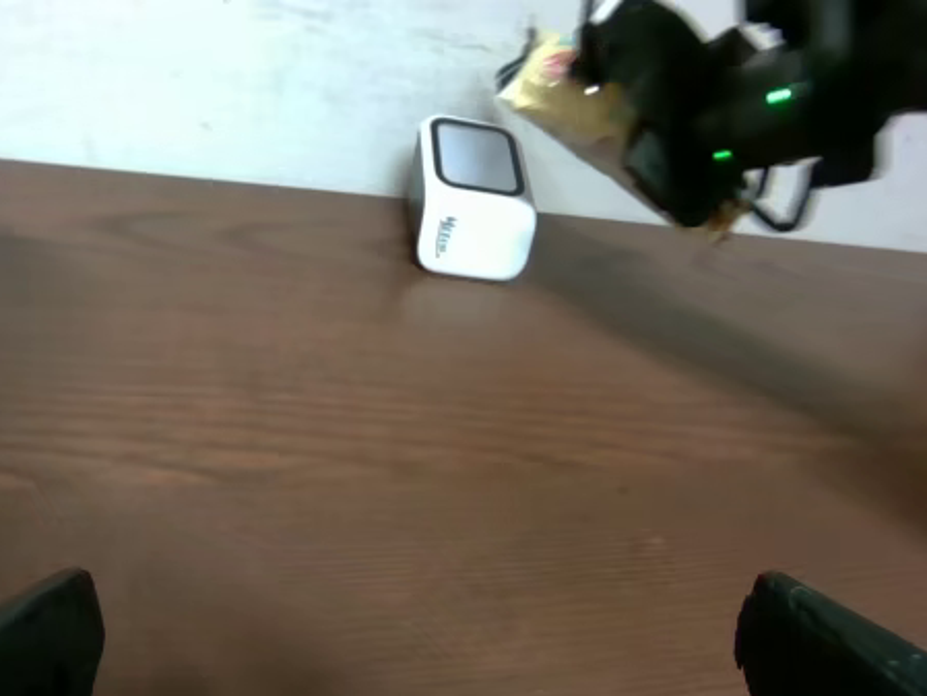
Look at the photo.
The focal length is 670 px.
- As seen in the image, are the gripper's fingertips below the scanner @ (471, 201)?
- Yes.
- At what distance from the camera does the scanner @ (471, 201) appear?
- It's 49.0 cm away.
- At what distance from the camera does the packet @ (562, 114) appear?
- It's 40.7 cm away.
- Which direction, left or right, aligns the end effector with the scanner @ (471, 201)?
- Right for the scanner @ (471, 201).
